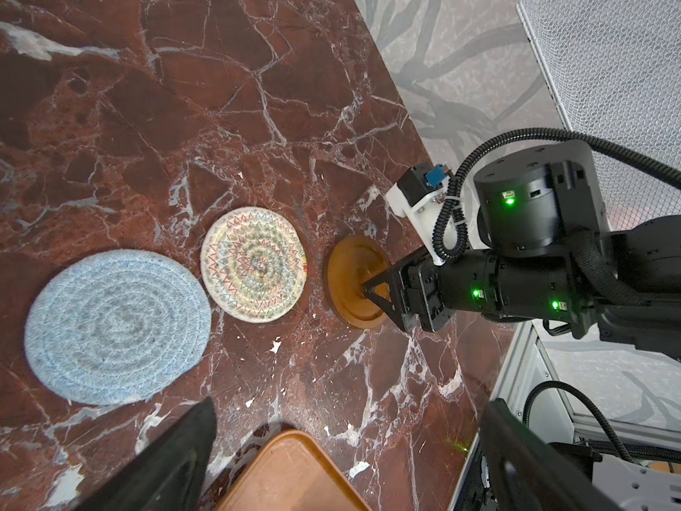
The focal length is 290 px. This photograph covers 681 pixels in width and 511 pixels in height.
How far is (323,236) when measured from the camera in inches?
13.45

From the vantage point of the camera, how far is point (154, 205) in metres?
0.246

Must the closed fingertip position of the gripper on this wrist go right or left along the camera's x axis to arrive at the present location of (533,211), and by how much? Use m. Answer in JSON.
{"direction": "right", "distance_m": 0.127}

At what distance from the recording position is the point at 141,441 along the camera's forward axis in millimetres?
212

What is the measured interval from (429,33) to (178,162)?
1.542 feet

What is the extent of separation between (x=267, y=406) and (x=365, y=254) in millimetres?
191

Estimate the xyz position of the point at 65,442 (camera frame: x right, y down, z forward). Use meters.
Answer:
(-0.178, 0.113, 0.190)

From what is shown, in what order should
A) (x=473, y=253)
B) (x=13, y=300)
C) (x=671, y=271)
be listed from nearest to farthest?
(x=671, y=271), (x=13, y=300), (x=473, y=253)

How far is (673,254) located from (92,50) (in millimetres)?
437

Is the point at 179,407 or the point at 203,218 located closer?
the point at 179,407

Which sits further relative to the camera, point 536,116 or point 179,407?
point 536,116

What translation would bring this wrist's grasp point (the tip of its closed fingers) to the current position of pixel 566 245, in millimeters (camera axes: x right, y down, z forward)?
(149, -57, 93)

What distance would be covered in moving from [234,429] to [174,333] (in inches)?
3.63

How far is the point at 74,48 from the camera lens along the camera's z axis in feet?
0.771

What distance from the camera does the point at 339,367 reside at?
320 millimetres

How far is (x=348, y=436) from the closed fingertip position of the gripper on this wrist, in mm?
253

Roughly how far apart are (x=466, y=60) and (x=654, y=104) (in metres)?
0.256

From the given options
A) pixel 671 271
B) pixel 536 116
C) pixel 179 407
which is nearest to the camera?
pixel 671 271

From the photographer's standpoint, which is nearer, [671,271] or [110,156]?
[671,271]

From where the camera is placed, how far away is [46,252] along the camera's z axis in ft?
0.664

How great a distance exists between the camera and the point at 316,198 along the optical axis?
1.137 ft

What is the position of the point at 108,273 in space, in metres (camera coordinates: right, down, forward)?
(-0.170, 0.012, 0.215)

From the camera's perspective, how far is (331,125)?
386 millimetres

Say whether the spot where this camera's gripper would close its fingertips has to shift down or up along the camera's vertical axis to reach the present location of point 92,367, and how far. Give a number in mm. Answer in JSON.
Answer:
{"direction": "down", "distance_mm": 21}

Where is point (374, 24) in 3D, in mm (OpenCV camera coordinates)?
(65, -410, 542)

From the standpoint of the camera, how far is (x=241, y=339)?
0.872 feet

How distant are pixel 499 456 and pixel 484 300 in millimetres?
183
